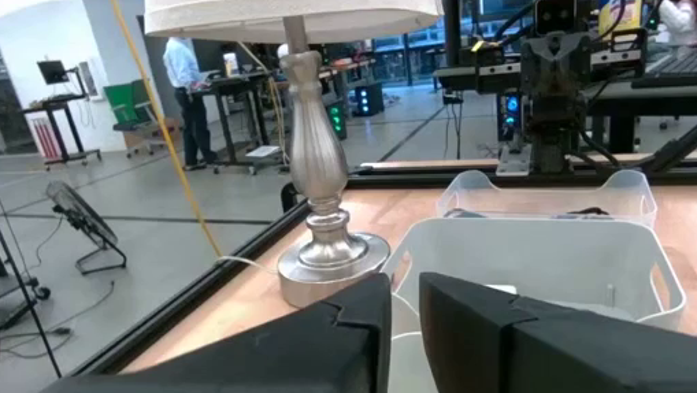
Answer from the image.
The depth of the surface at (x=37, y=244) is 3632 millimetres.
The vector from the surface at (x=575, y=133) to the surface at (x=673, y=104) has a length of 513 millimetres.
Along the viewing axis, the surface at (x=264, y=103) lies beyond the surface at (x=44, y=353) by 3160 millimetres.
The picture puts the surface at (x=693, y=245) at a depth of 467 millimetres.
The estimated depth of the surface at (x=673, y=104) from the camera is 993 millimetres.
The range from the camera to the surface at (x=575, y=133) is 678 millimetres.
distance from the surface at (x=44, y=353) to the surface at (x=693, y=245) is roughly 2531 millimetres
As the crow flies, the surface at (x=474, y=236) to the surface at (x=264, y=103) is 5075 millimetres.
